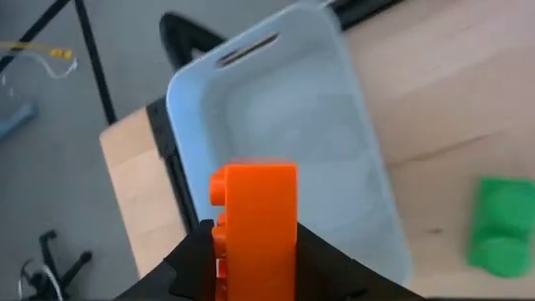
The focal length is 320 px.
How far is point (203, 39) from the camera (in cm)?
31.8
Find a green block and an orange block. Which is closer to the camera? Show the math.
Green block: at (499, 252), depth ~ 19.5 cm
Orange block: at (252, 188), depth ~ 8.2 cm
Compare the depths: 8.2 < 19.5
Closer: orange block
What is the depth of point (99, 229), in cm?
174.2
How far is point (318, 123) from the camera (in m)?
0.28
